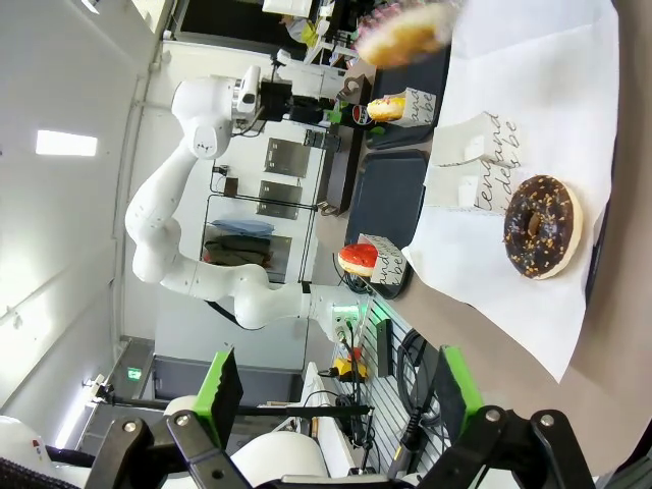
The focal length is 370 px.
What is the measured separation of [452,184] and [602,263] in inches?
8.20

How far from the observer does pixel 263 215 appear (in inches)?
154.98

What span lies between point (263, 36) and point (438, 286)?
401.5 centimetres

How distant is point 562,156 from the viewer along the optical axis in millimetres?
297

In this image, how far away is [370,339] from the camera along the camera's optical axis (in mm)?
1057

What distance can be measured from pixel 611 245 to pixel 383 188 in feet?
1.73

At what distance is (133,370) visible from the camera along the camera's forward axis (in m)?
3.73

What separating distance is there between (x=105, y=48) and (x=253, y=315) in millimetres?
3184

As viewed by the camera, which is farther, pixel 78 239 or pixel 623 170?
pixel 78 239

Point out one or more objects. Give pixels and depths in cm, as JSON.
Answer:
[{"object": "chocolate donut", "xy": [540, 227], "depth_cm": 28.1}]

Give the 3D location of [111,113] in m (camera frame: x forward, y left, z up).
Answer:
(3.079, 2.158, 1.386)

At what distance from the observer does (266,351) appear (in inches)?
162.43

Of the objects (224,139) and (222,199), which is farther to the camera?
(222,199)

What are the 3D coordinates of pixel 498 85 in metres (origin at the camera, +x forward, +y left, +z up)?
(0.384, -0.209, 0.203)

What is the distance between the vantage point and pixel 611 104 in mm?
229

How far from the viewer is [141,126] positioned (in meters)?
3.61

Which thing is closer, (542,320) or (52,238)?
(542,320)

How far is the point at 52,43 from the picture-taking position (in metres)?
1.88
